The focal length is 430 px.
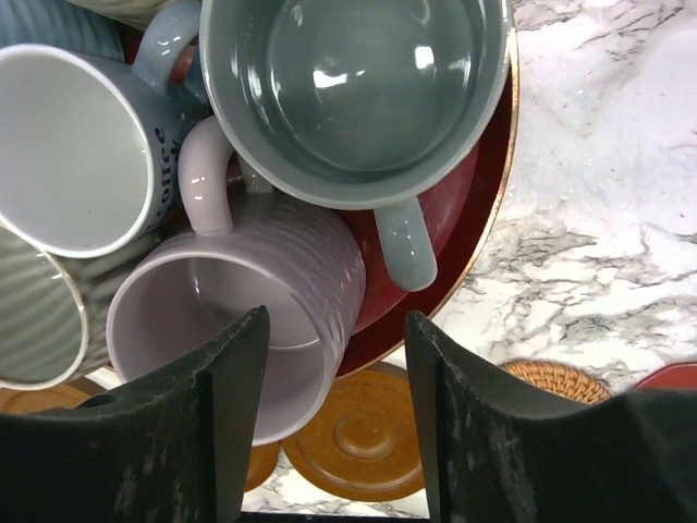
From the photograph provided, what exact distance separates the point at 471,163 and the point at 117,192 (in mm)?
156

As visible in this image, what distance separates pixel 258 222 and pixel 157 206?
0.038 m

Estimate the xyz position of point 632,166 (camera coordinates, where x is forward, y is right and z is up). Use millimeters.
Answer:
(206, 137, 48)

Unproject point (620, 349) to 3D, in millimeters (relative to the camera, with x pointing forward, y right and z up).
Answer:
(242, 154, -48)

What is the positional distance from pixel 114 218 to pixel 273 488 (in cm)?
24.7

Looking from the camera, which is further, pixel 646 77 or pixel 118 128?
pixel 646 77

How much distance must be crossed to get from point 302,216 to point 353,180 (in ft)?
0.107

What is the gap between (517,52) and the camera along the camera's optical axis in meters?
0.187

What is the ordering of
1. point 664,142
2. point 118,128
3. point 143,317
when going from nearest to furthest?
point 118,128 → point 143,317 → point 664,142

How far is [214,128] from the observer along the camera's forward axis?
0.499ft

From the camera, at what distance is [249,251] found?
15.1 centimetres

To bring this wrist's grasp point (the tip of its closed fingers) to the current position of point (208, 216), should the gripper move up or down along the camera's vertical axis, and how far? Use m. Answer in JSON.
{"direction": "up", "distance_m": 0.037}

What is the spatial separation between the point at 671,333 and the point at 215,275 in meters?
0.249

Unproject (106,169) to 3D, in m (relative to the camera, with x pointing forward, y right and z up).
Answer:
(0.148, -0.086, 0.033)

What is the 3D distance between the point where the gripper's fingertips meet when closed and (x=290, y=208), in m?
0.066

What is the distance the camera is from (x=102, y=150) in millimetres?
144

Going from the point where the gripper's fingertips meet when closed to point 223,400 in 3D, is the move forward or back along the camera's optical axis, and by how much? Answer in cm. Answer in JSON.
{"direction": "back", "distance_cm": 5.4}

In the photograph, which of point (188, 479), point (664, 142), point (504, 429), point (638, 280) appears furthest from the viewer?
point (638, 280)

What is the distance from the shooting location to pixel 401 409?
0.865 feet

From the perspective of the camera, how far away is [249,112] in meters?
0.144

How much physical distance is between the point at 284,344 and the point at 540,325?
144 millimetres

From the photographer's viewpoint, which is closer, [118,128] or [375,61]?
[118,128]

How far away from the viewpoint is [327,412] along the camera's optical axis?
0.886 ft

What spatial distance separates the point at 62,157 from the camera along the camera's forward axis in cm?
15.0

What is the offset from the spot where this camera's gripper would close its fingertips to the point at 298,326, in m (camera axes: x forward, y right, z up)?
(0.060, -0.020, -0.011)

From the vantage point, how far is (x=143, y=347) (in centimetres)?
18.0
